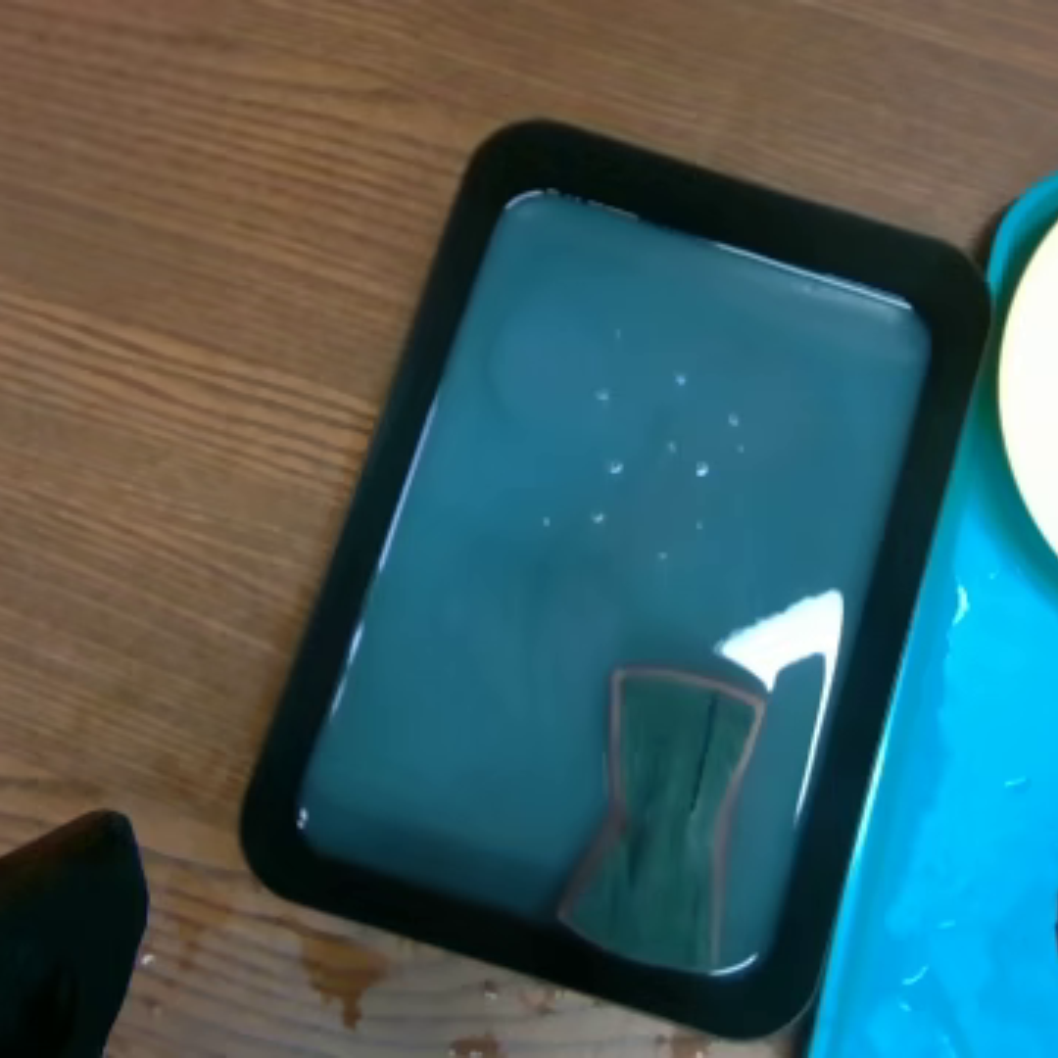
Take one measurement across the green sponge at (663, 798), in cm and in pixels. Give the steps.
Real span: about 9.8 cm
Opposite edges: (632, 960), (687, 675)
Span in pixels = sqrt((687 - 632)^2 + (960 - 675)^2) = 290 px
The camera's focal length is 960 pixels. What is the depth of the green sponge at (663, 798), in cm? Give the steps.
Depth = focal length * real span / span in pixels = 960 * 9.8 / 290 = 32.4 cm
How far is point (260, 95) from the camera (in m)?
0.370
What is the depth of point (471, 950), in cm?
30.7
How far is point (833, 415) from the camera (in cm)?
35.3
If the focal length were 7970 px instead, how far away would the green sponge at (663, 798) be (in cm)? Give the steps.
Depth = focal length * real span / span in pixels = 7970 * 9.8 / 290 = 269.3 cm
